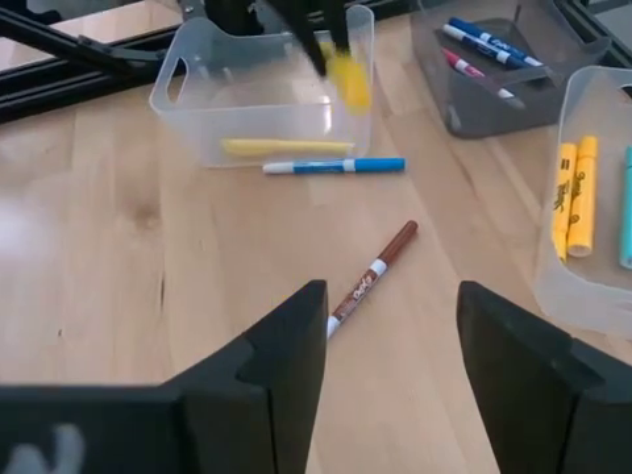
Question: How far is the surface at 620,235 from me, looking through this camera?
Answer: 325 mm

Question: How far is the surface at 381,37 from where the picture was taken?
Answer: 512 mm

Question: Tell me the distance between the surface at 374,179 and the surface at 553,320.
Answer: 194 mm

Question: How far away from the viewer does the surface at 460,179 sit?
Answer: 384 mm

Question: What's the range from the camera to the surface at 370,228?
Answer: 374 mm

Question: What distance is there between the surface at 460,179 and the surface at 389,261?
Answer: 109 mm

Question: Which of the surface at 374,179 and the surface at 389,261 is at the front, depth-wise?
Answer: the surface at 389,261

